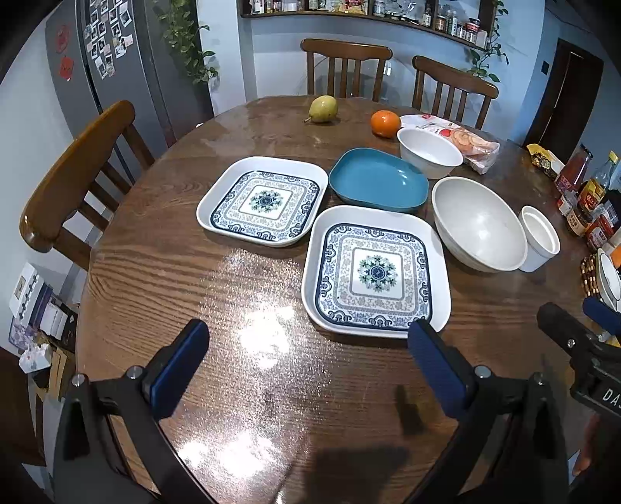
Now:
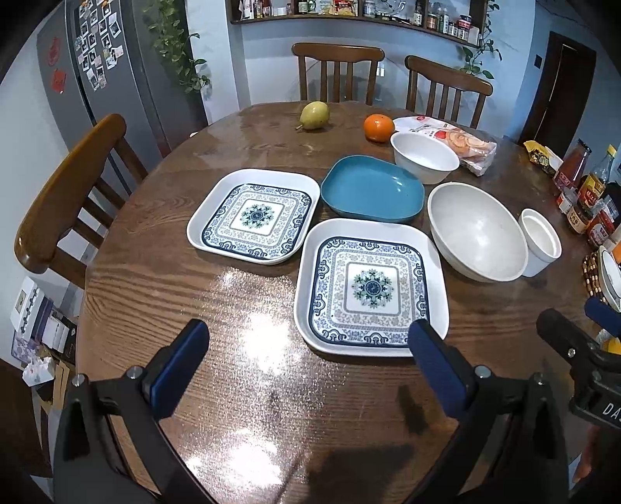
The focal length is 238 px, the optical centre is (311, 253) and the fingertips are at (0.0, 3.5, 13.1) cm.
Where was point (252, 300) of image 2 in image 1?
[259, 281]
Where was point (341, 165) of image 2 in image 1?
[348, 156]
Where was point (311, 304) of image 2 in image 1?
[317, 285]
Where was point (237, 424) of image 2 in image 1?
[240, 404]
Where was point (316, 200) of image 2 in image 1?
[324, 188]
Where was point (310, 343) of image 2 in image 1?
[316, 322]
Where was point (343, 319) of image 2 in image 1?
[348, 301]
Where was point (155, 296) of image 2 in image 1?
[161, 276]
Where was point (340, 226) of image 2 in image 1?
[347, 213]
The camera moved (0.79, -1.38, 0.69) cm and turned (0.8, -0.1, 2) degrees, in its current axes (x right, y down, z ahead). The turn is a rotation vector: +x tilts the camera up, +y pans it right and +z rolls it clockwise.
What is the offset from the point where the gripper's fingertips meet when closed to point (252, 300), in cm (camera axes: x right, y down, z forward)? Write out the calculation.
Match in image 1: (259, 281)
Lens distortion: too large to triangulate
Depth ≈ 23.1 cm
Right of the camera ≈ -6.0 cm
Down from the camera ≈ 4.7 cm
Offset = (right, down, depth) - fingertips = (-6.0, 4.7, 23.1) - (0.0, 3.5, 13.1) = (-6.0, 1.2, 10.0) cm
If I closed now, would that point be between the fingertips? no
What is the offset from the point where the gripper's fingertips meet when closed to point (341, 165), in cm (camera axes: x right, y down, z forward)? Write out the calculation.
Match in image 1: (348, 156)
Lens distortion: small
Corrected for the turn = (348, 156) rotated by (-0.8, 0.1, -2) degrees = (345, 159)
Shift in y = 159 - 165 = -6 px, too small to triangulate
Depth ≈ 32.3 cm
Right of the camera ≈ 4.2 cm
Down from the camera ≈ -12.7 cm
Offset = (right, down, depth) - fingertips = (4.2, -12.7, 32.3) - (0.0, 3.5, 13.1) = (4.2, -16.2, 19.2) cm
If I closed now, would that point be between the fingertips? no
